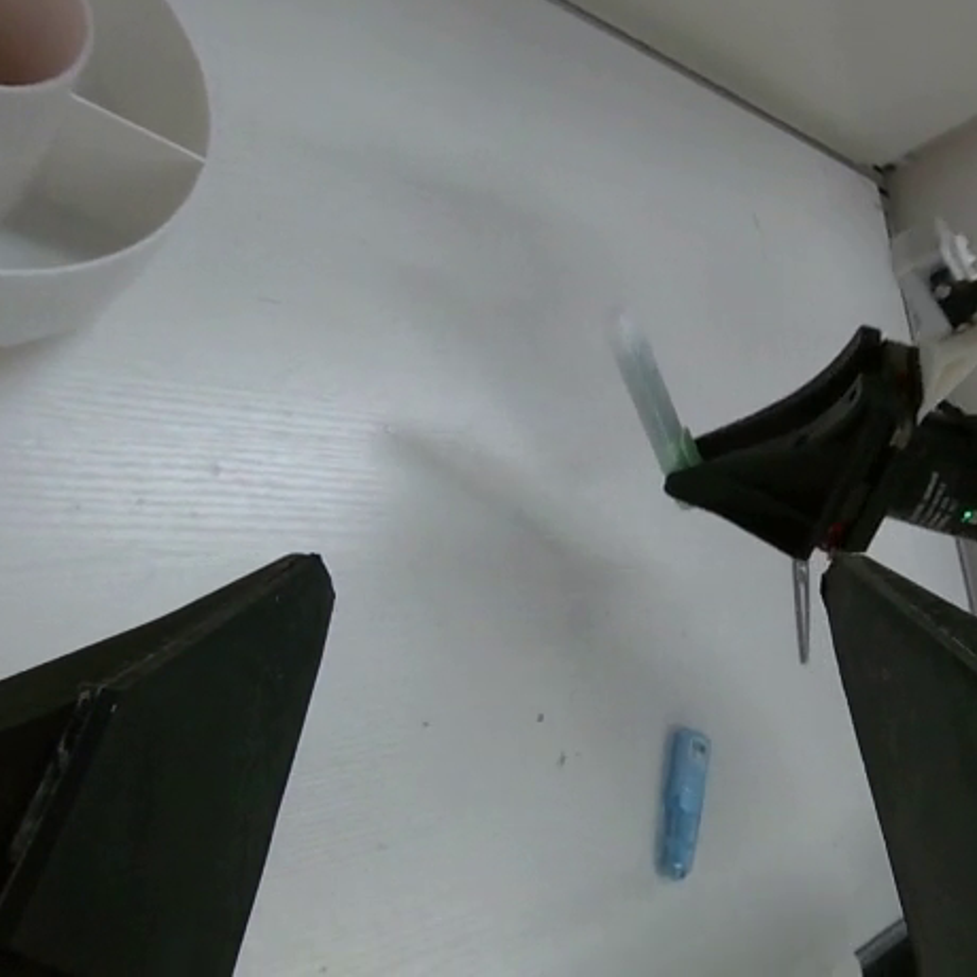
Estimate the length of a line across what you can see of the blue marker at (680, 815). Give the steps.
True size: about 8.4 cm
Endpoints: (671, 878), (693, 731)
Size in pixels = sqrt((693 - 671)^2 + (878 - 731)^2) = 149 px
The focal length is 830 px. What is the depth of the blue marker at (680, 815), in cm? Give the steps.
Depth = focal length * true size / size in pixels = 830 * 8.4 / 149 = 46.8 cm
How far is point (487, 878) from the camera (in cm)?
40.4
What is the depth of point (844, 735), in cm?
64.1
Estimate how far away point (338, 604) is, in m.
0.384
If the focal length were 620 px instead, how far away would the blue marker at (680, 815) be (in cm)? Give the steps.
Depth = focal length * true size / size in pixels = 620 * 8.4 / 149 = 35.0 cm
